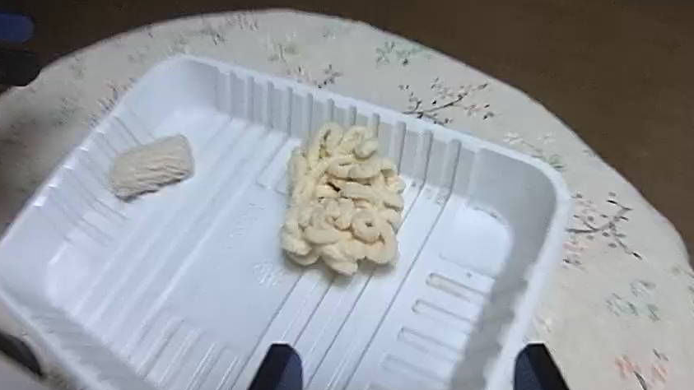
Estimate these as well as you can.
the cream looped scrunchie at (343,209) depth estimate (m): 0.222
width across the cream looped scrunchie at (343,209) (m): 0.056
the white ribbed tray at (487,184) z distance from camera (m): 0.253
